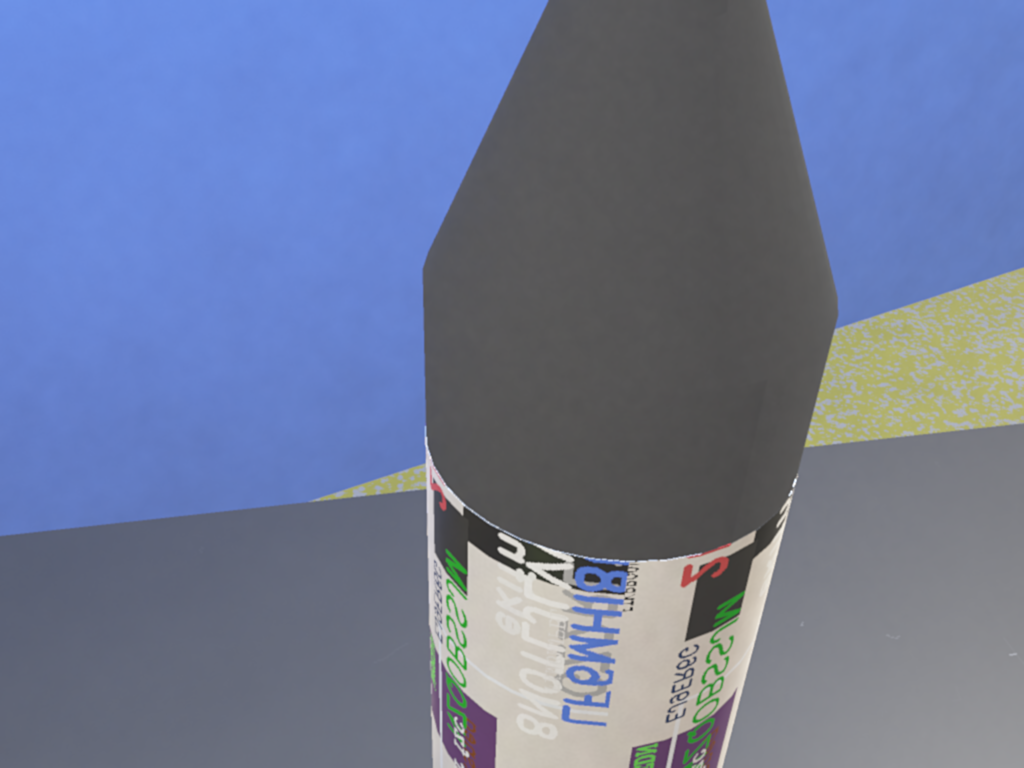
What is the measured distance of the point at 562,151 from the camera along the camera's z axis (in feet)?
0.49

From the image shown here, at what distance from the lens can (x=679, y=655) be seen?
19.2 cm

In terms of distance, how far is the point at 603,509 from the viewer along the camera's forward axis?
16.8 centimetres

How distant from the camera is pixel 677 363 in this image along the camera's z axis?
153 mm

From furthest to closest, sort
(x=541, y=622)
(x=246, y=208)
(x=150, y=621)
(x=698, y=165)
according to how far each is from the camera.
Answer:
1. (x=246, y=208)
2. (x=150, y=621)
3. (x=541, y=622)
4. (x=698, y=165)

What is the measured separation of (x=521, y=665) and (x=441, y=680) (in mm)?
37

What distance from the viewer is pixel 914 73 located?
87.6 cm

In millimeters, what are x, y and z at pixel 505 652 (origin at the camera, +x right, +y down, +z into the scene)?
(-1, 53, 197)

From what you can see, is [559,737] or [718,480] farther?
[559,737]

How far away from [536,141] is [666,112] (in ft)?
0.07

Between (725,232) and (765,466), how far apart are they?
4.5 centimetres

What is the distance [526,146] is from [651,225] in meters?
0.02

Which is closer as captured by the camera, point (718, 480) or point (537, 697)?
point (718, 480)

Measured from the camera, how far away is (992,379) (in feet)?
1.63

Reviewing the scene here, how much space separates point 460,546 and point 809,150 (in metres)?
0.76

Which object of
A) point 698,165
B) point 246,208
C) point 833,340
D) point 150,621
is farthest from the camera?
point 246,208

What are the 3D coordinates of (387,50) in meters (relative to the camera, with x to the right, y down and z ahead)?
(-0.077, -0.207, 0.619)

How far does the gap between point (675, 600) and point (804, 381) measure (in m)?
0.05

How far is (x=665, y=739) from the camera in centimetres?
20.7

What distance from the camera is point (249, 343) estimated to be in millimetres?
679

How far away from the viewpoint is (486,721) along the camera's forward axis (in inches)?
8.40

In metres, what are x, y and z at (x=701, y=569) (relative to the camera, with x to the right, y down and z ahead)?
(0.034, 0.033, 0.179)

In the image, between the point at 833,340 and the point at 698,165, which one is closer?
the point at 698,165
